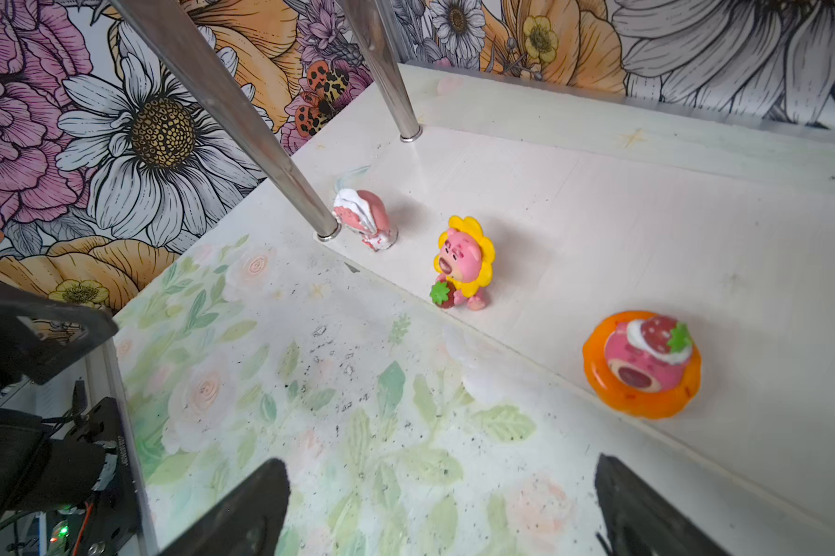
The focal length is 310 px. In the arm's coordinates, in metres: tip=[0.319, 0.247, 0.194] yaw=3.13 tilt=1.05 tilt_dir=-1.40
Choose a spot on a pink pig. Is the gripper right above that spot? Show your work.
Pink pig: pixel (360, 211)
Spot straight below the gripper: (508, 494)
Gap right in the picture ~ -0.090 m
Gap up in the picture ~ 0.198 m
Picture right, in the arm's axes = (cos(yaw), sin(yaw)) = (cos(3.13), sin(3.13)) = (-1.000, 0.012)
Picture up, in the arm's axes = (-sin(yaw), cos(yaw)) = (-0.012, -1.000)
Move = gap right * picture right + gap up * picture up = -0.090 * (-1.000, 0.012) + 0.198 * (-0.012, -1.000) = (0.088, -0.199) m
Target = tip + move = (0.319, 0.247) + (0.088, -0.199) = (0.407, 0.048) m
Length of the move = sqrt(0.088**2 + (-0.199)**2) = 0.218 m
Lined up (within 0.02 m)? 0.218 >= 0.02, so no
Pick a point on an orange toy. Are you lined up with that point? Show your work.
Orange toy: pixel (640, 351)
Spot straight below the gripper: (508, 494)
Gap right in the picture ~ 0.084 m
Gap up in the picture ~ 0.053 m
Picture right, in the arm's axes = (cos(yaw), sin(yaw)) = (cos(3.13), sin(3.13)) = (-1.000, 0.012)
Picture up, in the arm's axes = (-sin(yaw), cos(yaw)) = (-0.012, -1.000)
Move = gap right * picture right + gap up * picture up = 0.084 * (-1.000, 0.012) + 0.053 * (-0.012, -1.000) = (-0.085, -0.052) m
Target = tip + move = (0.319, 0.247) + (-0.085, -0.052) = (0.234, 0.195) m
Length of the move = sqrt((-0.085)**2 + (-0.052)**2) = 0.100 m
Lined up (within 0.02 m)? 0.100 >= 0.02, so no
